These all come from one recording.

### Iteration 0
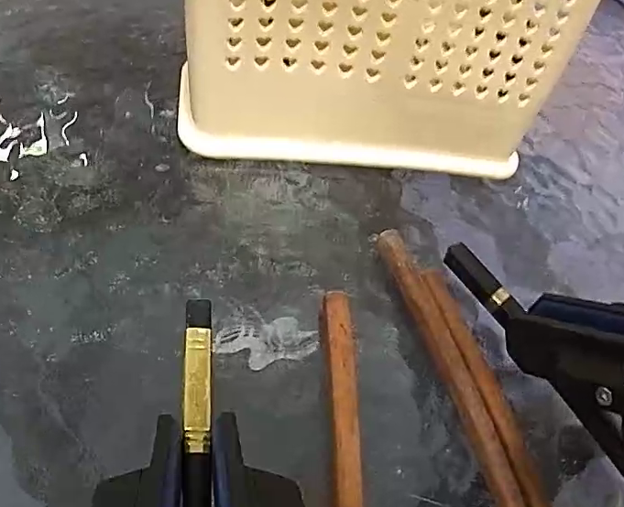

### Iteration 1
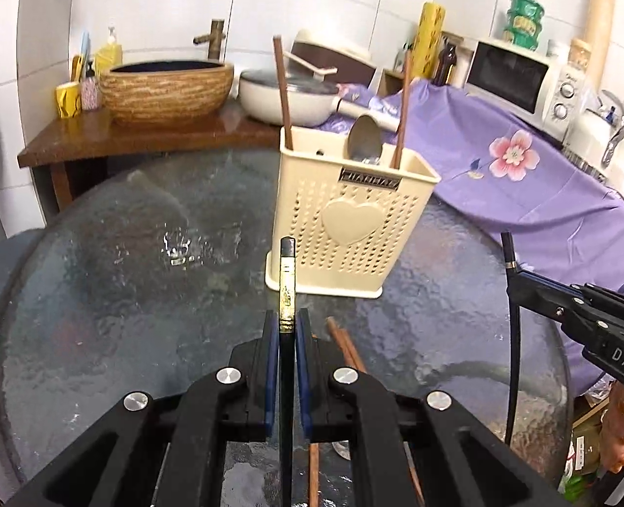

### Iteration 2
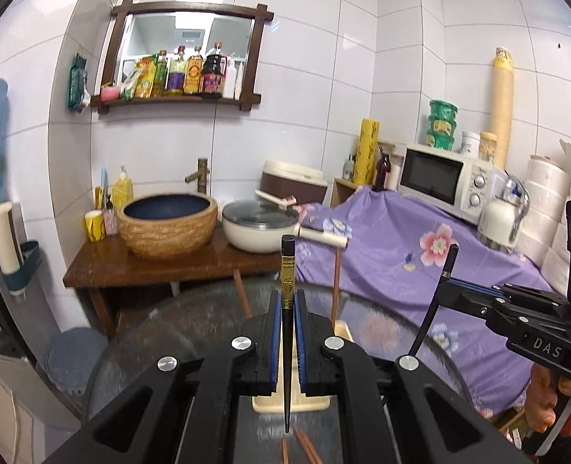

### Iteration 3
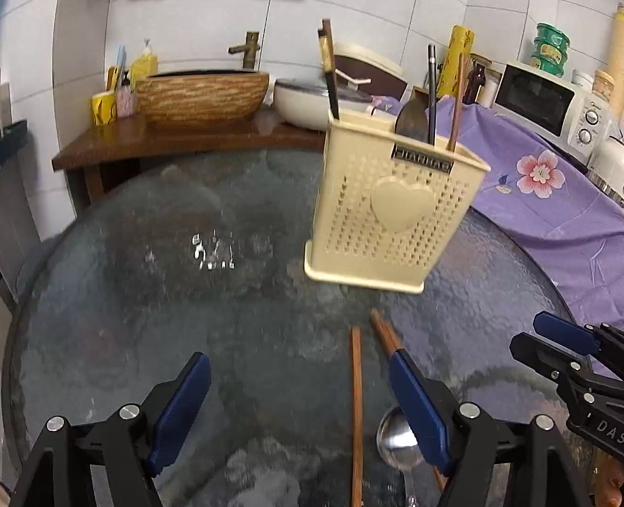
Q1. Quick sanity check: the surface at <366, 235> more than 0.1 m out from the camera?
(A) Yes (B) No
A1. A

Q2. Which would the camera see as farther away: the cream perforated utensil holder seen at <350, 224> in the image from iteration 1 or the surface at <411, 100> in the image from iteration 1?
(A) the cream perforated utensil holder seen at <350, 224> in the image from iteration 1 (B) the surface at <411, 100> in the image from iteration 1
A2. B

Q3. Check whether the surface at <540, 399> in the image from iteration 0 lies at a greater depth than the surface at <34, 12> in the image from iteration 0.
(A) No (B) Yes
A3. A

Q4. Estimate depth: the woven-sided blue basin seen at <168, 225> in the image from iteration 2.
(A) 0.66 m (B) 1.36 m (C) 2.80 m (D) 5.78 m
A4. A

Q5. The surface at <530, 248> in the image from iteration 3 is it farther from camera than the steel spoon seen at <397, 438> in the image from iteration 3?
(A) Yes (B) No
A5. A

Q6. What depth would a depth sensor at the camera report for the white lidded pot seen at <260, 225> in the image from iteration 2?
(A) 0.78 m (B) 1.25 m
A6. A

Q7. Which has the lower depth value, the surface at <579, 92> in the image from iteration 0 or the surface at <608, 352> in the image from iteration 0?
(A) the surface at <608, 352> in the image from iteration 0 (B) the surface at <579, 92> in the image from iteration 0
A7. A

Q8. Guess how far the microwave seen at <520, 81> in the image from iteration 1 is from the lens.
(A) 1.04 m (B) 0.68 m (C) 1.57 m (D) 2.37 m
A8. B

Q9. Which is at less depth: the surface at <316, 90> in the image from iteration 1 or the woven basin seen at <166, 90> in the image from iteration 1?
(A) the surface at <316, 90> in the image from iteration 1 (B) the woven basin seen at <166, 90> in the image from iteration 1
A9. B

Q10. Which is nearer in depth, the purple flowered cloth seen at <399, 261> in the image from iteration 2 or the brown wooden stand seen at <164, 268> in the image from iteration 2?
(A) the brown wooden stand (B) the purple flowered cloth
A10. A

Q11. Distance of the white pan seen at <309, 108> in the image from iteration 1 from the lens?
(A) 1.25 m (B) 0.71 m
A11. B

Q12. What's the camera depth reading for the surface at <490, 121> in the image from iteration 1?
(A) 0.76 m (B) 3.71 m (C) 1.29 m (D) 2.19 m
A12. A

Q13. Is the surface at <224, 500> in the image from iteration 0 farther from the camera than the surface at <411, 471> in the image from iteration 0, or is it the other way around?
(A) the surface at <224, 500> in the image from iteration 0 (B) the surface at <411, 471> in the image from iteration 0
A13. B

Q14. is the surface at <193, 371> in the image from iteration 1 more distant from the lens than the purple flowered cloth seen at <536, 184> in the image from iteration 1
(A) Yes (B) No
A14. B

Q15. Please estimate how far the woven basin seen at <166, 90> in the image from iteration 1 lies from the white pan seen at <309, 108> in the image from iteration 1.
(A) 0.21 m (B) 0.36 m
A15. B

